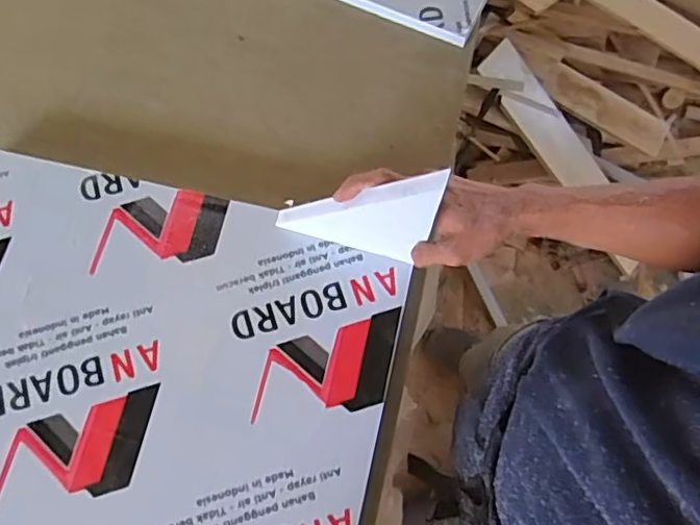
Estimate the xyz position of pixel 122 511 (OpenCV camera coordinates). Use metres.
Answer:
(-0.206, 0.225, 0.548)

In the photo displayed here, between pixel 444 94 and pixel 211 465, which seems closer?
pixel 211 465

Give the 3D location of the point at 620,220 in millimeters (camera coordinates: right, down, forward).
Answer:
(222, -35, 499)

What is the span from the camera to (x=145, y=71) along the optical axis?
28.68 inches

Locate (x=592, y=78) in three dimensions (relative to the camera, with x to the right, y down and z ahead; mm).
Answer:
(552, -419, 1383)

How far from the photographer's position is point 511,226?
52.5 centimetres

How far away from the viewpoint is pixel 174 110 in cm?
71.4

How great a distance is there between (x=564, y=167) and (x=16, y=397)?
1.157 metres

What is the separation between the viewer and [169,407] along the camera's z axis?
574 mm

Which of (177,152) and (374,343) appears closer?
(374,343)

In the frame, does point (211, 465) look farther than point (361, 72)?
No

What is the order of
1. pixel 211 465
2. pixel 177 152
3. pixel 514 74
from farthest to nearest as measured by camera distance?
pixel 514 74 → pixel 177 152 → pixel 211 465

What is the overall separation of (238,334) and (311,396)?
0.313 feet

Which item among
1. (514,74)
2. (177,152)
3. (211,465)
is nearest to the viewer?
(211,465)

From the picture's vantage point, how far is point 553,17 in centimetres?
127.8

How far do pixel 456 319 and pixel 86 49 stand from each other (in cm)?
93.6

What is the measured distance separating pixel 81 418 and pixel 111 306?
0.109 metres

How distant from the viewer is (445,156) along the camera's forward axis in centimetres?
70.8

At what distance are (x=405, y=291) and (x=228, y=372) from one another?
0.191 m

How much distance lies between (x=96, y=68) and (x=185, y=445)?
0.458m

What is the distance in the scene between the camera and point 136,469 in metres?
0.559

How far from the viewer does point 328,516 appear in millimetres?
547

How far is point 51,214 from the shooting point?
639 mm
